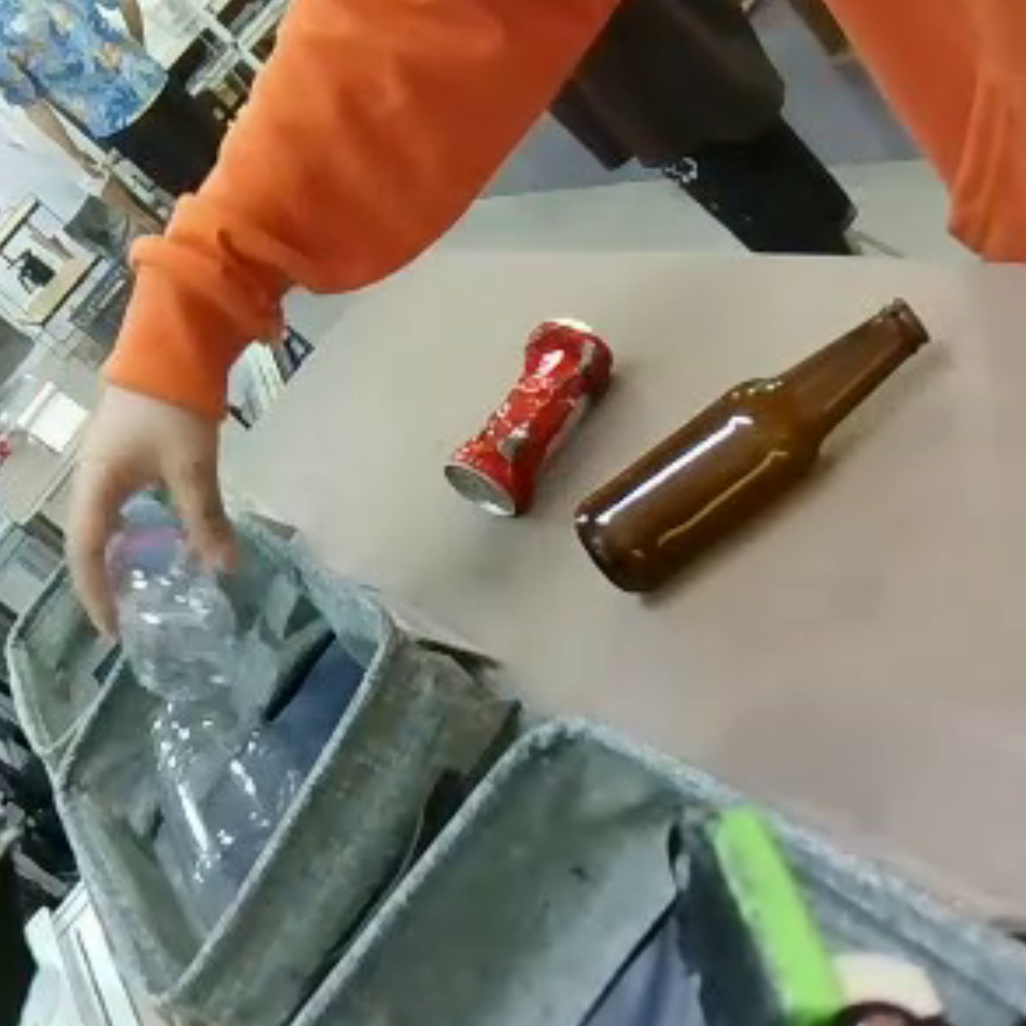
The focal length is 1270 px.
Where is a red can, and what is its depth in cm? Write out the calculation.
Position in the image: (565, 358)
Edges: (477, 501), (587, 330)
Span in the image = √((587 − 477)² + (501 − 330)²) = 203 px
Real span ≈ 12.5 cm
Depth = focal length × real span ÷ span in the image = 1270 × 12.5 ÷ 203 = 78.2 cm
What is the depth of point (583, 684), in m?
0.612
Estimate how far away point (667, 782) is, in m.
0.428
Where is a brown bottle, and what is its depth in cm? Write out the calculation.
Position in the image: (754, 442)
Edges: (725, 398), (790, 485)
Span in the image = √((790 − 725)² + (485 − 398)²) = 109 px
Real span ≈ 5.1 cm
Depth = focal length × real span ÷ span in the image = 1270 × 5.1 ÷ 109 = 59.4 cm
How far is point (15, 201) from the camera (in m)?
4.626
